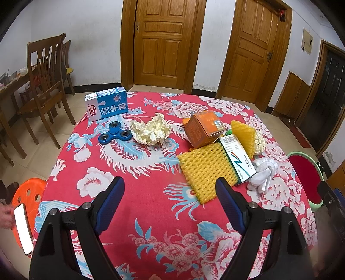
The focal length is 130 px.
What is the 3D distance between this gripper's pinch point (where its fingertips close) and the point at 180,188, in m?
0.079

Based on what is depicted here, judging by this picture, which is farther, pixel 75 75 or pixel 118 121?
pixel 75 75

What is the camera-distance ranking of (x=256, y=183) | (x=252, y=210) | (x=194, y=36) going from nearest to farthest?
(x=252, y=210)
(x=256, y=183)
(x=194, y=36)

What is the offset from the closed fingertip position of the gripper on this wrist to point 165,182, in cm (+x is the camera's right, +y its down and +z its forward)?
(-0.8, 2.9, 7.3)

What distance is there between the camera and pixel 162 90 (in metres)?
1.813

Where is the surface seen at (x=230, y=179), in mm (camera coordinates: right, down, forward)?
(95, 59, 191)

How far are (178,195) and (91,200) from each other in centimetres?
13.5

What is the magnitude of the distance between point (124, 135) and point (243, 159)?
0.235 meters

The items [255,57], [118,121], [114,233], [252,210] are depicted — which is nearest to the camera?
[252,210]

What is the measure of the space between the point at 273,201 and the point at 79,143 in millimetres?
412

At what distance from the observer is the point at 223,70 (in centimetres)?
146.5

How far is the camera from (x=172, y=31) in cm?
130.5

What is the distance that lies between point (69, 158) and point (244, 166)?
33.5cm

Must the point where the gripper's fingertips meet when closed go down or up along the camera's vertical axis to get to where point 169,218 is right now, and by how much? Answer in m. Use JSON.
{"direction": "down", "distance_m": 0.071}

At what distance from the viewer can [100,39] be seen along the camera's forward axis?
1149 millimetres

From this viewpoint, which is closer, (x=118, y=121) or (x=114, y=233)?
(x=114, y=233)

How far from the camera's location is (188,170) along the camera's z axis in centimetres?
19.6

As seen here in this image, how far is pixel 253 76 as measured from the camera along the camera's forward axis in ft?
5.425

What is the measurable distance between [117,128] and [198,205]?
21.9cm

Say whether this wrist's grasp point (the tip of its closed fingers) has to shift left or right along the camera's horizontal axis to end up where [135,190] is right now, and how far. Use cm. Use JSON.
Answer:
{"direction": "left", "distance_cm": 5.5}

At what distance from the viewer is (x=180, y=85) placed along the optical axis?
184.4 centimetres

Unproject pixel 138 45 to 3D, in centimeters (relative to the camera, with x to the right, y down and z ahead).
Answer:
(-47.0, -138.5, 147.8)

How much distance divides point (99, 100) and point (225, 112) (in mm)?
371

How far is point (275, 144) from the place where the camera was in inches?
12.01

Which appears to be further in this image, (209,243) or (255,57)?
(255,57)

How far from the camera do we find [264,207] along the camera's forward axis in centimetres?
17.1

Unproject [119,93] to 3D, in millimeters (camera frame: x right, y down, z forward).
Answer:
(-124, -120, 291)
